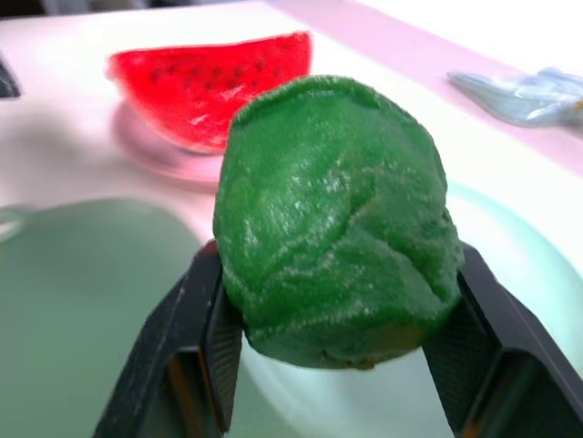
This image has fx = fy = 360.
**Question:** For this image, determine the depth of point (571, 309).
**Answer:** Looks like 20 centimeters.

**Question:** Is it point (494, 407) or point (480, 119) that's farther from the camera?
**Answer:** Point (480, 119) is more distant.

**Question:** When you look at this picture and think about how far things are from the camera, which would you say is nearer, point (202, 143) or point (567, 133)?
**Answer:** Point (202, 143), it seems.

**Question:** How far is point (202, 143) from point (372, 183)?
**Answer:** Straight line: 25 centimeters.

